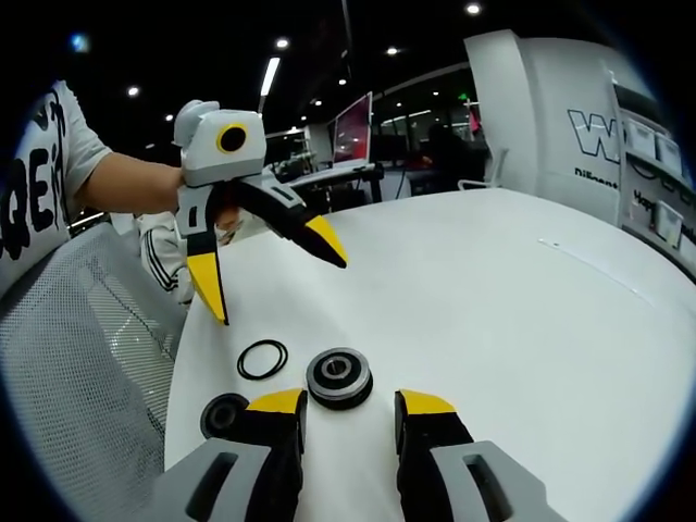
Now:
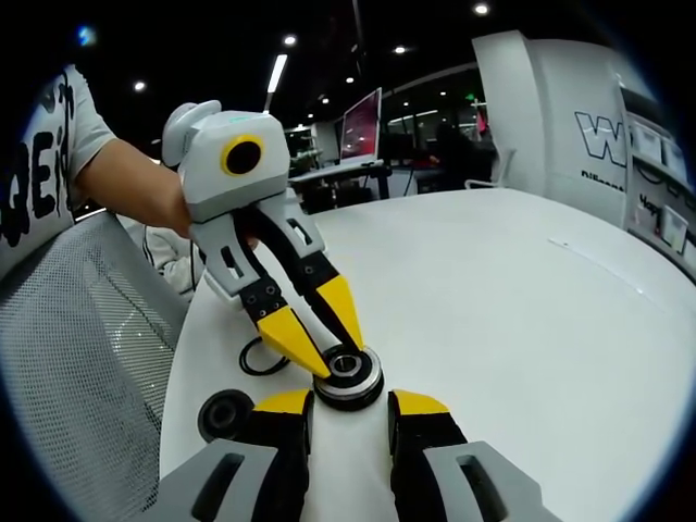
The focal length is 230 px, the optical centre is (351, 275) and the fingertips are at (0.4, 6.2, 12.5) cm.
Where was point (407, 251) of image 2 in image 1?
[398, 255]
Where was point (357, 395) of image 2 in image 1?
[348, 396]
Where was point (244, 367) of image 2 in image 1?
[241, 372]
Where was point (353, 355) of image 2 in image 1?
[344, 358]
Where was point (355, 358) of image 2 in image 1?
[345, 361]
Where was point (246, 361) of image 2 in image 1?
[243, 366]
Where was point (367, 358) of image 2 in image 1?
[356, 361]
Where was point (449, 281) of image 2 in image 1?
[438, 284]
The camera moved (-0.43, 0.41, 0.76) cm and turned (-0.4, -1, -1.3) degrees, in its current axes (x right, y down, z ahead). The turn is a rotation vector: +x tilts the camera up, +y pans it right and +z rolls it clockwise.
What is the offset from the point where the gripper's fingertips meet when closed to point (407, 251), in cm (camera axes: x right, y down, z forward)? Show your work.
In image 1: (398, 255)
Lens distortion: small
Corrected for the turn = (398, 255) rotated by (0.4, 1, 1.3) degrees = (403, 254)
Shift in x = 403 - 407 = -4 px, too small to triangulate
Depth by eye ≈ 30.7 cm
Right of the camera ≈ 7.6 cm
Down from the camera ≈ -3.3 cm
From the fingertips = (right, down, depth) - fingertips = (7.6, -3.3, 30.7) - (0.4, 6.2, 12.5) = (7.2, -9.5, 18.2) cm
Between the fingers? no
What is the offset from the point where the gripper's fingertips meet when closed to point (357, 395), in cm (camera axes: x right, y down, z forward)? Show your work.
In image 1: (348, 396)
Lens distortion: small
Corrected for the turn = (348, 396) rotated by (0.4, 1, 1.3) degrees = (349, 394)
Shift in x = 349 - 357 = -8 px, too small to triangulate
Depth by eye ≈ 11.5 cm
Right of the camera ≈ 0.3 cm
Down from the camera ≈ 6.6 cm
From the fingertips = (right, down, depth) - fingertips = (0.3, 6.6, 11.5) - (0.4, 6.2, 12.5) = (-0.1, 0.4, -1.0) cm
Between the fingers? yes
